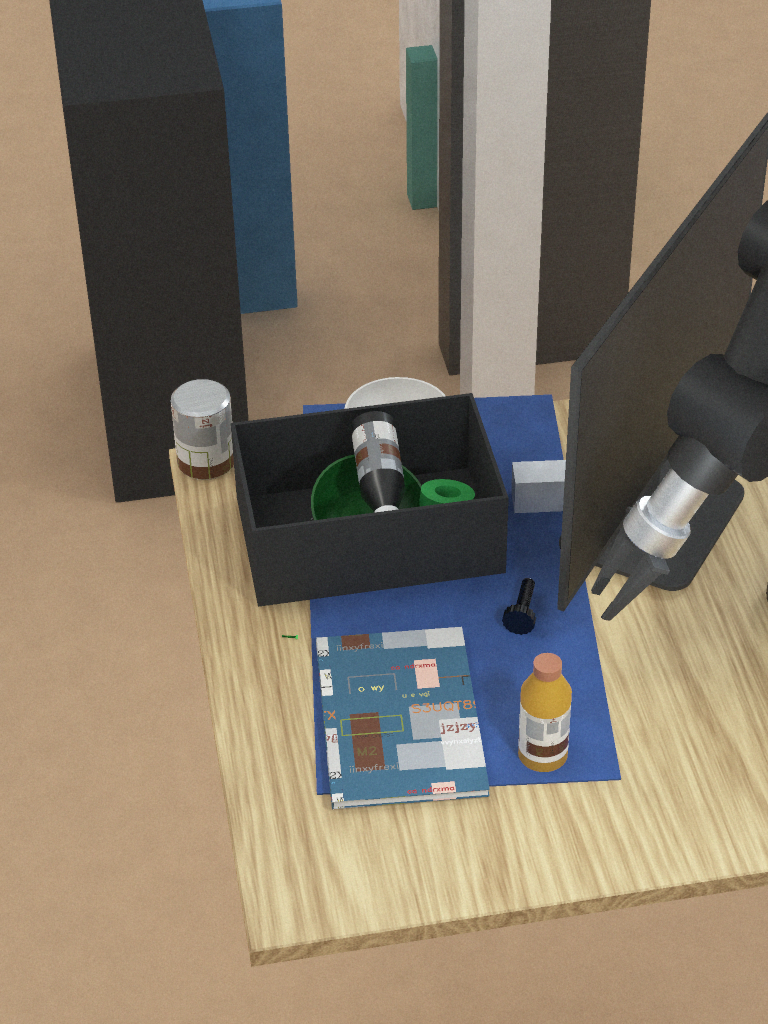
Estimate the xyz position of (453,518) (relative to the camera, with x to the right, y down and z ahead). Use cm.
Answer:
(8.1, 0.8, 241.6)

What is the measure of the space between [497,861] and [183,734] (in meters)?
1.453

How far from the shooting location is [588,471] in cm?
223.3

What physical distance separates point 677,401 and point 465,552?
53.6 cm

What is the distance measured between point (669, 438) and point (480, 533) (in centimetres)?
26.1

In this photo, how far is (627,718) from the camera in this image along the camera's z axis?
2.315m

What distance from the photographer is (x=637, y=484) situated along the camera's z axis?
2427 millimetres

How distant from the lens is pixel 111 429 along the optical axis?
3.872 meters

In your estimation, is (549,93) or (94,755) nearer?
(94,755)

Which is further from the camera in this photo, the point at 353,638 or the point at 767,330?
the point at 353,638

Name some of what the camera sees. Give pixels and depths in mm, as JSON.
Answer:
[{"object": "can", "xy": [202, 429], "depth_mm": 2570}, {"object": "bolt", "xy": [521, 611], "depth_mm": 2386}]

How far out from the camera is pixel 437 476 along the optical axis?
2620 mm

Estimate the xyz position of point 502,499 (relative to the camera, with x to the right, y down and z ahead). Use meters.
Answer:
(0.138, -0.015, 2.411)

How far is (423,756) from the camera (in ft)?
7.407

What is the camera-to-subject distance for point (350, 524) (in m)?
2.394

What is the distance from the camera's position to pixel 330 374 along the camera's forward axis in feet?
14.065

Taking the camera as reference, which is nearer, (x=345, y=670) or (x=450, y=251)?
(x=345, y=670)

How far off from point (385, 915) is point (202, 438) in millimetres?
720
